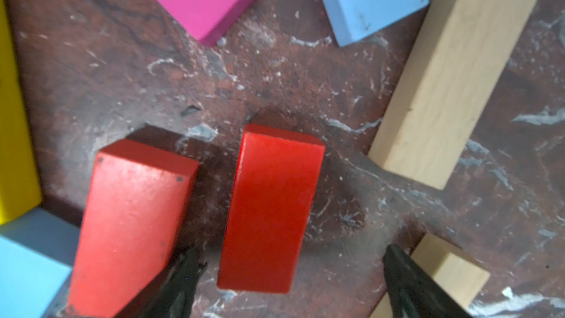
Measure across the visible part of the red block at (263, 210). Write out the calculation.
Real size ≈ 2.9 cm
Edge pixels: (230, 204), (307, 219)
Apparent size = sqrt((307 - 230)^2 + (219 - 204)^2) = 78 px
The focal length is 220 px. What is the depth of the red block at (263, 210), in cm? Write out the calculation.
Depth = focal length * real size / apparent size = 220 * 2.9 / 78 = 8.2 cm
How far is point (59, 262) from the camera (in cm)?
7.5
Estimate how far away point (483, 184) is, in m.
0.110
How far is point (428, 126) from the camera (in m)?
0.082
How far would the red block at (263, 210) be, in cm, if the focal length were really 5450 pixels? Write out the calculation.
Depth = focal length * real size / apparent size = 5450 * 2.9 / 78 = 202.6 cm
